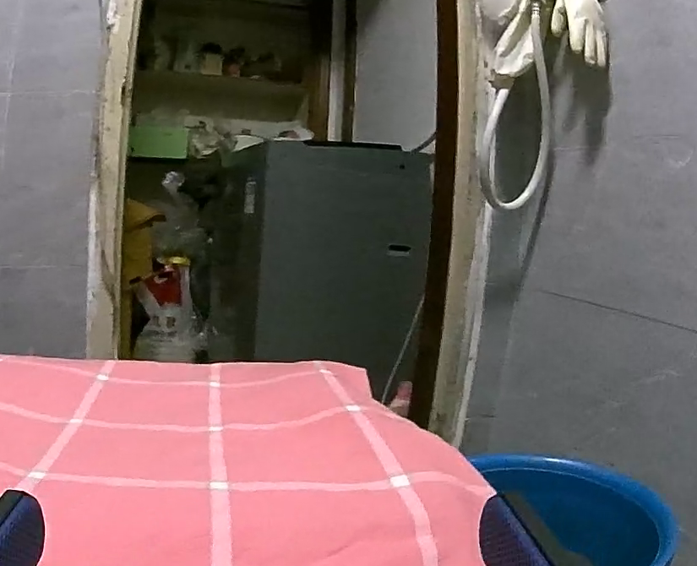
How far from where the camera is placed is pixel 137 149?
1.813 metres

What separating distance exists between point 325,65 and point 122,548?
2195 millimetres

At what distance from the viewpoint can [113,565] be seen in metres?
0.183

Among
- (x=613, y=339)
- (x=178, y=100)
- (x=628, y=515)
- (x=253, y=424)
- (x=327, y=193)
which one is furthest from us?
(x=178, y=100)

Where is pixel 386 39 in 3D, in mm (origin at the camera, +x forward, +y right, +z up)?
(1755, 168, 891)

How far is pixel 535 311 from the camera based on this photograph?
1.048 m

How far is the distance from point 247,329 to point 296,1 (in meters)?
1.604

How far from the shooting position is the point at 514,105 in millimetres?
1040

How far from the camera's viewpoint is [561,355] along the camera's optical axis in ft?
3.168

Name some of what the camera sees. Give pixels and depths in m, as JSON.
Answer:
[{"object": "pink checked cloth", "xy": [212, 537], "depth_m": 0.218}]

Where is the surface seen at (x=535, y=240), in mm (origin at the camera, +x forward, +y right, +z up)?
(1058, 400, 97)

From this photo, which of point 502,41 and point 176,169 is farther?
point 176,169

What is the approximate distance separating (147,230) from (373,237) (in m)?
0.819

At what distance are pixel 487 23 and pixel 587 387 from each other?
30.14 inches

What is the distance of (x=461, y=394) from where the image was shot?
1102 mm

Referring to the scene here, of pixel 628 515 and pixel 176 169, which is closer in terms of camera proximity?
pixel 628 515

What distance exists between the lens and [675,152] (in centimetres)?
72.4

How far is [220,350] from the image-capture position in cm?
159.7
